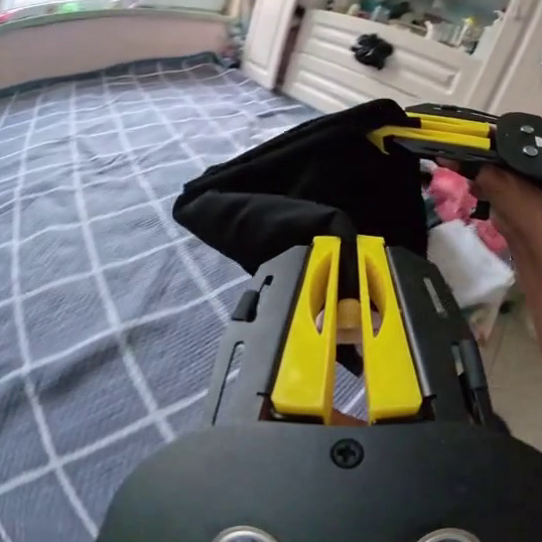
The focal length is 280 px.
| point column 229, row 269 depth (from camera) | 69.8 cm |
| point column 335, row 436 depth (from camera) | 5.3 cm |
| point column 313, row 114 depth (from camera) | 144.1 cm |
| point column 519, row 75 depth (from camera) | 60.1 cm |
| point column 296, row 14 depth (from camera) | 125.8 cm |
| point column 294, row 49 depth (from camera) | 141.7 cm |
